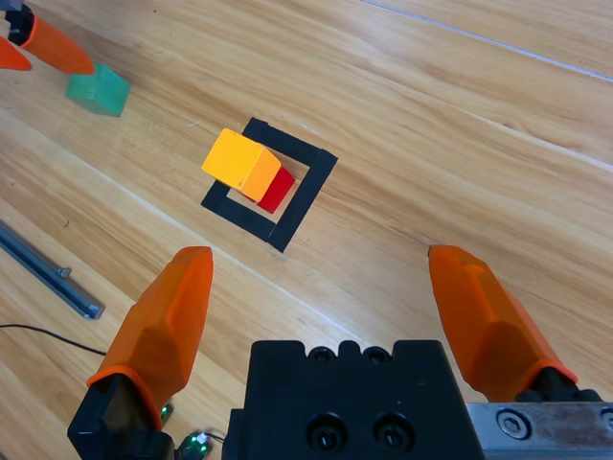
- Tell me the distance from the viewpoint to the green cube near (97, 88). In centimeters, please.
- Its depth is about 38.7 centimetres.
- Straight-line distance, the metal rail near (48, 273) to the tape rectangle near (316, 183) in centimeters?
- About 29.9 centimetres.
- How far do you reckon the green cube near (97, 88) is from the red cube near (276, 188) in centimeters?
- About 23.0 centimetres, straight-line.
- For my depth test, please say which of the yellow cube near (241, 163) and the red cube near (276, 188) is the farther object.
- I think the red cube.
- For this image, determine the depth of the tape rectangle near (316, 183). In centimeters, please.
- Estimated at 35.0 centimetres.
- Does pixel (534, 400) appear closer to the camera than pixel (177, 149) in this picture? Yes or no?
- yes
- i need the depth for pixel (135, 214)
In centimeters, please.
- 39.5 centimetres or so.
